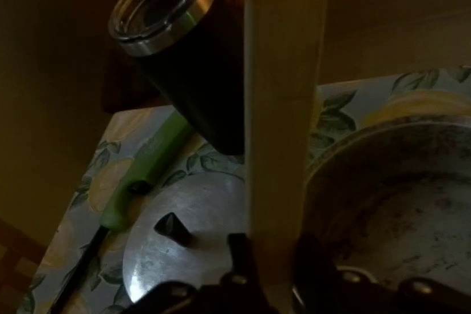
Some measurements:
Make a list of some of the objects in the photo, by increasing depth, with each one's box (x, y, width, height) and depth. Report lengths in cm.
- metal pot lid: [109, 0, 104, 57]; 31.2 cm
- black tumbler: [109, 0, 135, 156]; 32.1 cm
- metal pot lid: [123, 173, 123, 129]; 39.3 cm

